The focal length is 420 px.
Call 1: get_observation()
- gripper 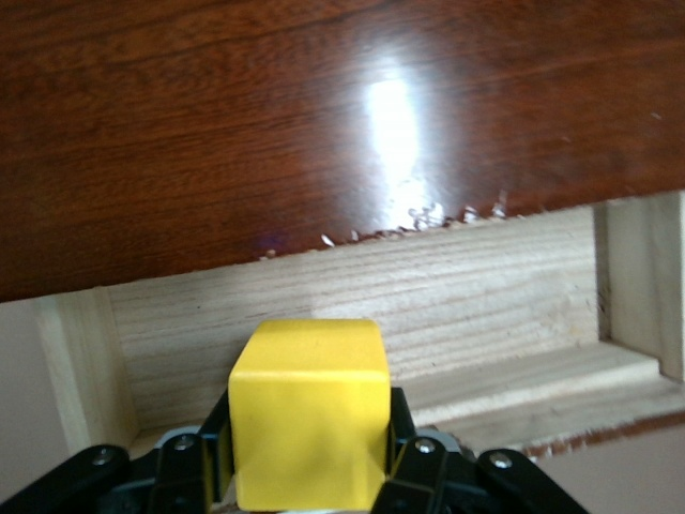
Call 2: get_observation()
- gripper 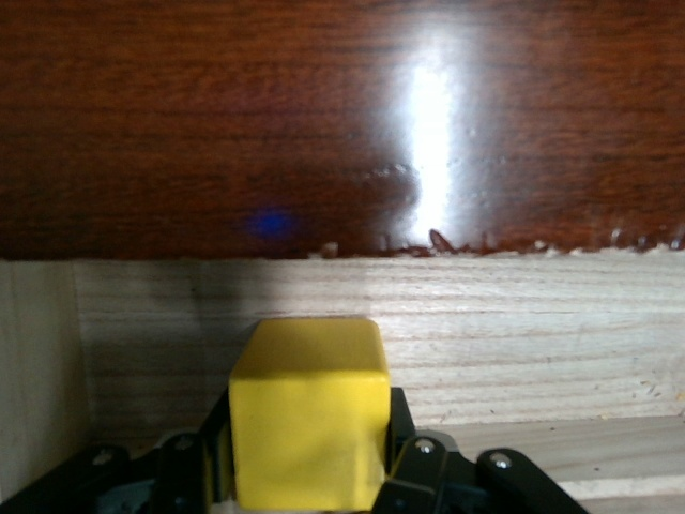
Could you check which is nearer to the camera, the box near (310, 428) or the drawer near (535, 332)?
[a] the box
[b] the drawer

a

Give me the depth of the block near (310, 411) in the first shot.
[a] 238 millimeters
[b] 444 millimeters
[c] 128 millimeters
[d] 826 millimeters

c

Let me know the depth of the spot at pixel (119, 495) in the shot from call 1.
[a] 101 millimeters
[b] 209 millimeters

a

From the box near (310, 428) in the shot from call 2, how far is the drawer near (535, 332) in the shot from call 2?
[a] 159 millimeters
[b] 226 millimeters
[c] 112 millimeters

c

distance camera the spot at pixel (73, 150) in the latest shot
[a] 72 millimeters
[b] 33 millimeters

a

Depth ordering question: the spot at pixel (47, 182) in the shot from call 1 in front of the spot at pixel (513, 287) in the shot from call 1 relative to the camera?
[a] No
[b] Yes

b

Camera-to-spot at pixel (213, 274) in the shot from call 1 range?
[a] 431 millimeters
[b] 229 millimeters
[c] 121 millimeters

b

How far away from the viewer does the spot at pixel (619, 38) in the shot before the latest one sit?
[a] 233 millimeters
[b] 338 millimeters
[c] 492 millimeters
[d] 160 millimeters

d

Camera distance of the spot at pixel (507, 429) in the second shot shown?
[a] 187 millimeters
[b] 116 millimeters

a

